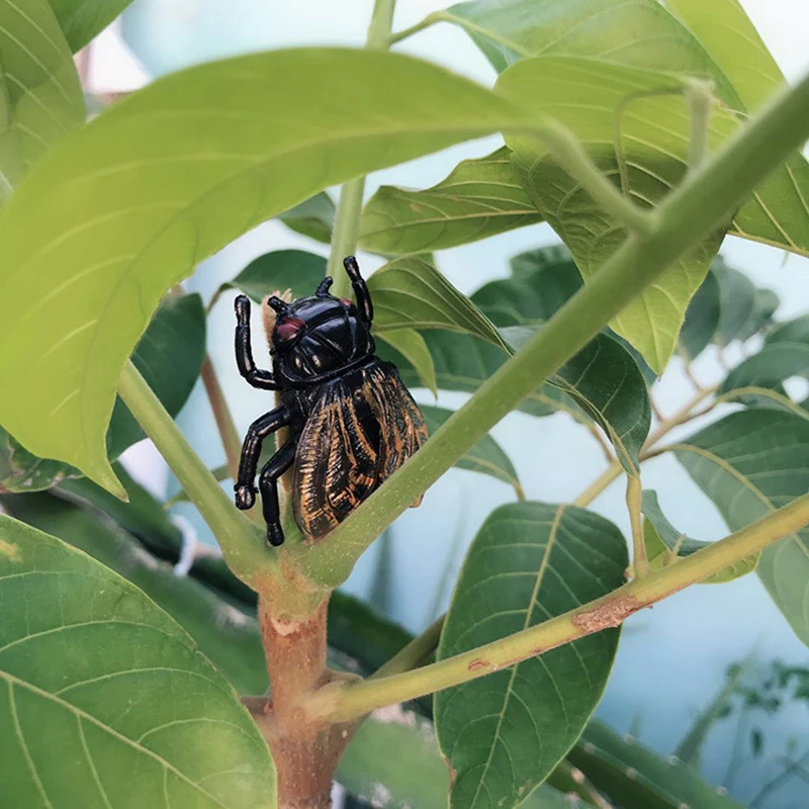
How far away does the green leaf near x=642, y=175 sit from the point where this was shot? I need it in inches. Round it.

It's roughly 9 in from the lens.

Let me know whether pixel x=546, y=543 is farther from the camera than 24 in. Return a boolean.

False

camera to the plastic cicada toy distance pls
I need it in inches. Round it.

Somewhere near 10 in.

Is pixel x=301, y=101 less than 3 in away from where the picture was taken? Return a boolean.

False

